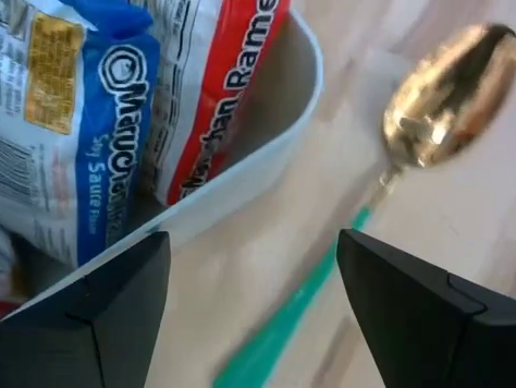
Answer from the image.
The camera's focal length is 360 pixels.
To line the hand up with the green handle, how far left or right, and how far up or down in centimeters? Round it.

0 cm left, then 8 cm down

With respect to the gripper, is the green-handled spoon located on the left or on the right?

Right

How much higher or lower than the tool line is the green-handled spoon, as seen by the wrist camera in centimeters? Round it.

4 cm up

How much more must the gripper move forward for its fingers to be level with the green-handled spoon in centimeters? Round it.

6 cm

